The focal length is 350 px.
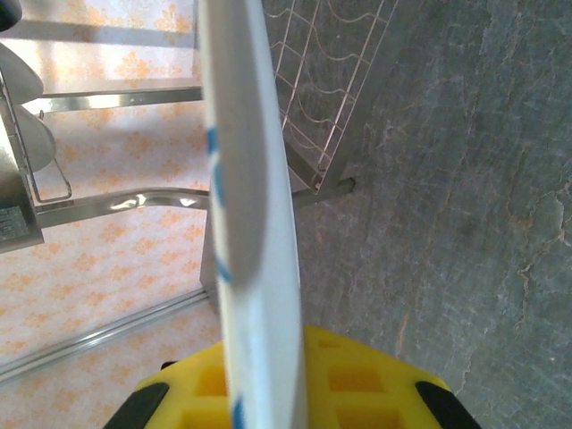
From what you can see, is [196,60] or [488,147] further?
[196,60]

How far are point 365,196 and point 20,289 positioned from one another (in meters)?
0.723

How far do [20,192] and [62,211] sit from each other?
5.8 centimetres

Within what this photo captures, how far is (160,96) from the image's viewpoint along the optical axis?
494mm

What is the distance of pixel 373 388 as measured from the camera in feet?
0.230

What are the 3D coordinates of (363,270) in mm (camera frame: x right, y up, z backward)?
(100, -80, -476)

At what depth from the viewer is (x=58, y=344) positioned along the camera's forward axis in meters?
0.884

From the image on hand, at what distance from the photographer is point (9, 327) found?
0.758m

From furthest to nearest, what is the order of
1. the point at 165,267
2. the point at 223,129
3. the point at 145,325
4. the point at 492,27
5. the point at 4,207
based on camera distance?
1. the point at 145,325
2. the point at 165,267
3. the point at 492,27
4. the point at 4,207
5. the point at 223,129

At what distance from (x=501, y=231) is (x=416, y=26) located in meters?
0.209

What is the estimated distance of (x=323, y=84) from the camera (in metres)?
0.427

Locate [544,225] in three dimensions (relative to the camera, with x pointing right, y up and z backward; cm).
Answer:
(21.2, -1.2, -28.8)

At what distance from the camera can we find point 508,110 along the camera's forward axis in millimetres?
288

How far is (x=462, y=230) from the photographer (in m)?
0.347

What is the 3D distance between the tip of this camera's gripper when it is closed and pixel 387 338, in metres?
0.422

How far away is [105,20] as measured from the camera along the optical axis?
48.8 cm

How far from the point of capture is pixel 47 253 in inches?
27.13

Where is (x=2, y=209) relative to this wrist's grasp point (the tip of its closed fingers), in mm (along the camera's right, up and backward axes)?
(-187, 36, -131)

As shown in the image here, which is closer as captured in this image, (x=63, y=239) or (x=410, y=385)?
(x=410, y=385)

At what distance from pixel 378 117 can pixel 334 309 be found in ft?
1.001

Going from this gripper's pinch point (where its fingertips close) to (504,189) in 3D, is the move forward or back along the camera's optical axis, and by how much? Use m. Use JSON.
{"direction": "forward", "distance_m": 0.213}

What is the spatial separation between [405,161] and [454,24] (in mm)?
134

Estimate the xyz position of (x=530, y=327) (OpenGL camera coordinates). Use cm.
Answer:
(22.1, -10.6, -31.7)

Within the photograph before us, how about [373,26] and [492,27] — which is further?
[373,26]

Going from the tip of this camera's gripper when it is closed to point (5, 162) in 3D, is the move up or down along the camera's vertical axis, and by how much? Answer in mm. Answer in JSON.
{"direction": "up", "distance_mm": 65}

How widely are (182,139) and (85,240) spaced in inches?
11.65

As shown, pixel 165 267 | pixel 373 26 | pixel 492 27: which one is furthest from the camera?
pixel 165 267
